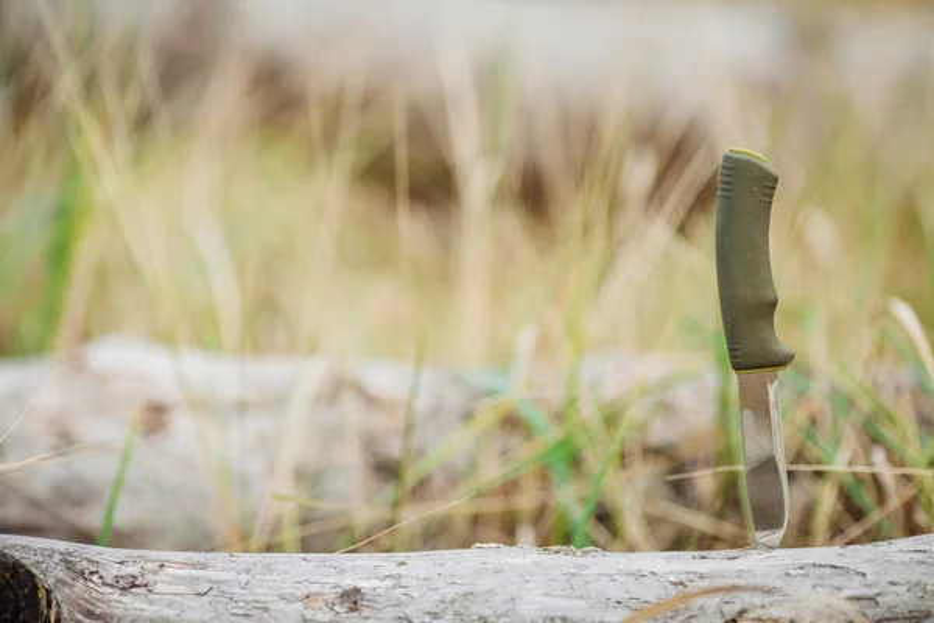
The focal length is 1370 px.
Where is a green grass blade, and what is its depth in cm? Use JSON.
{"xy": [119, 482], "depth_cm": 82.0}
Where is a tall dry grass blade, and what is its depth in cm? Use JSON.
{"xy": [403, 524], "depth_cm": 75.7}
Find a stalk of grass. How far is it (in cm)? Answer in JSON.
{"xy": [407, 439], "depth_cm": 90.0}
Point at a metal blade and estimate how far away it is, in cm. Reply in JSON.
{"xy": [765, 455], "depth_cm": 73.4}
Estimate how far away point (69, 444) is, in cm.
98.7
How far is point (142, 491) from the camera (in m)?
0.97
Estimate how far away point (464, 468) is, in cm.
100.2
